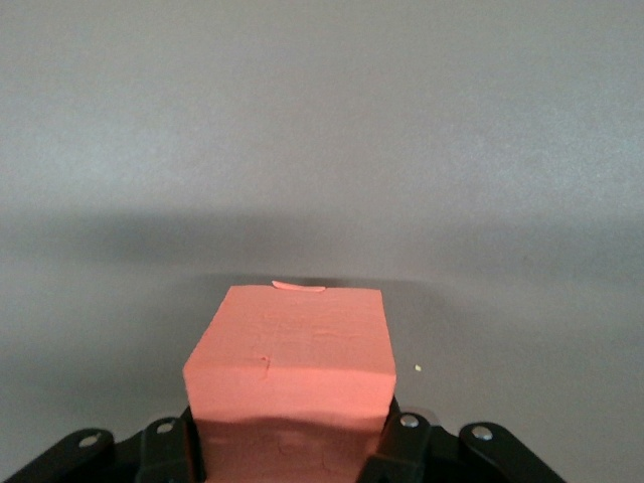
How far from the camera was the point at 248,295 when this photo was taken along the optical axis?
16.1cm

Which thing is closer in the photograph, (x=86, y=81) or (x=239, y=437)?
(x=239, y=437)

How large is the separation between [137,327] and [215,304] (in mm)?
52

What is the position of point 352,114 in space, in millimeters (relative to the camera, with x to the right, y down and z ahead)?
(15, -67, 203)

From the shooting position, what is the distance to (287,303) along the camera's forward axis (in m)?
0.16

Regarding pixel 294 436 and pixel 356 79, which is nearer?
pixel 294 436

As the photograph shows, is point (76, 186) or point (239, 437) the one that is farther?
point (76, 186)

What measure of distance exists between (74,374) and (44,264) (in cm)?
7.1

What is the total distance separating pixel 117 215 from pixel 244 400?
156 millimetres

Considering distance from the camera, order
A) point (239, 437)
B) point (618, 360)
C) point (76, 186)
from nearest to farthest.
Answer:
1. point (239, 437)
2. point (618, 360)
3. point (76, 186)

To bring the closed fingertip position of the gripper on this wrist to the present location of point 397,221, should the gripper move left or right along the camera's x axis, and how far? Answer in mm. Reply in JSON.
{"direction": "right", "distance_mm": 50}

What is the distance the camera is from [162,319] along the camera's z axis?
229 mm

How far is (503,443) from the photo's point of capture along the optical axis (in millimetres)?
101

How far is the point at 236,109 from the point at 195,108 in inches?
0.91

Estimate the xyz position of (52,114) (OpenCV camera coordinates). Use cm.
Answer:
(-15.6, -7.4, 22.1)

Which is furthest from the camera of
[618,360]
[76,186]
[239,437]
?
[76,186]

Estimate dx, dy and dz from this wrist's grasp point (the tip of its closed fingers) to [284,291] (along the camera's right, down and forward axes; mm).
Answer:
(-6, -39, 1)

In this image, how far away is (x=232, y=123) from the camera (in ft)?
0.69

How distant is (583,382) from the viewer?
0.661ft

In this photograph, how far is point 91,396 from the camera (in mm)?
240

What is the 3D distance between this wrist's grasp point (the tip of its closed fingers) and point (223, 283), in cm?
8.3

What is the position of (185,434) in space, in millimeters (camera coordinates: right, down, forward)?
(-40, 55, 111)

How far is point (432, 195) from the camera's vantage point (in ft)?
0.67

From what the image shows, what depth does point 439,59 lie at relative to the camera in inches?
7.65

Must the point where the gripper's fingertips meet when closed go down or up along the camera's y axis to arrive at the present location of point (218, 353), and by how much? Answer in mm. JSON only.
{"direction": "up", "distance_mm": 25}

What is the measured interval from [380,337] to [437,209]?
95mm

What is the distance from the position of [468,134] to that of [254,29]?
0.12m
